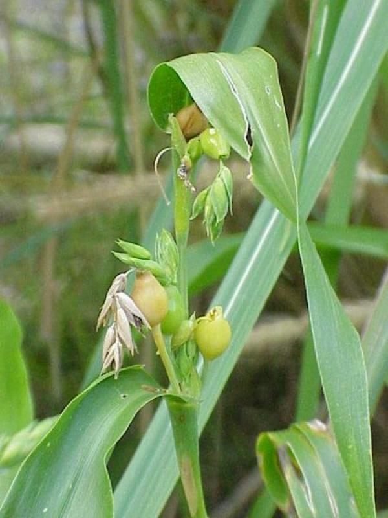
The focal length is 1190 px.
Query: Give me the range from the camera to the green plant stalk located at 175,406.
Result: approximately 0.226 metres
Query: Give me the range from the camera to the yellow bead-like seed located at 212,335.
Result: approximately 0.224 metres
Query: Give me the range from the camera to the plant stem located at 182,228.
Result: approximately 0.223 metres
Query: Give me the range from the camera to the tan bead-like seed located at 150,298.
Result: approximately 0.210 metres
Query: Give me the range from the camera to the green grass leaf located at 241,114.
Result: approximately 0.221 metres
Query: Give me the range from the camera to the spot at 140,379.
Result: approximately 0.230 metres
